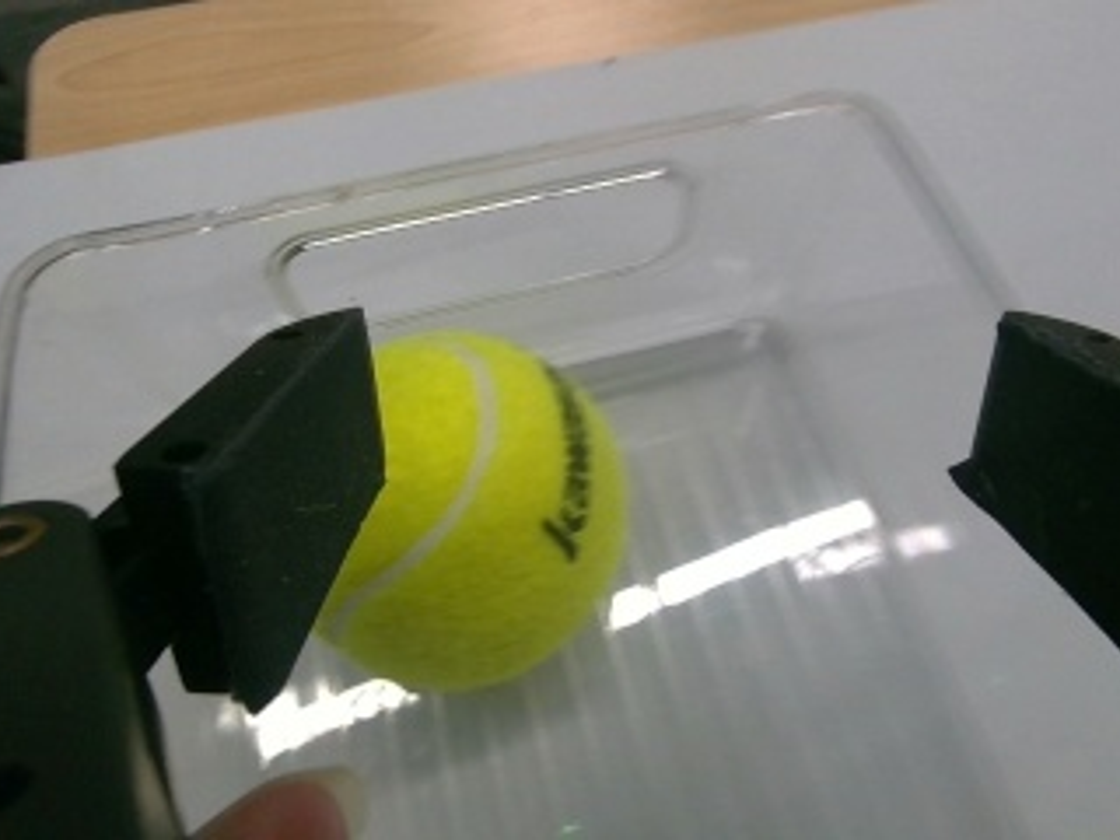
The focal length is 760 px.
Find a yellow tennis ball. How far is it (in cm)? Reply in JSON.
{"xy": [484, 509], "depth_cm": 13.2}
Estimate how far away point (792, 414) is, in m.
0.203
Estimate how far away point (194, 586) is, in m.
0.070
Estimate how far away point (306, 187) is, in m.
0.234
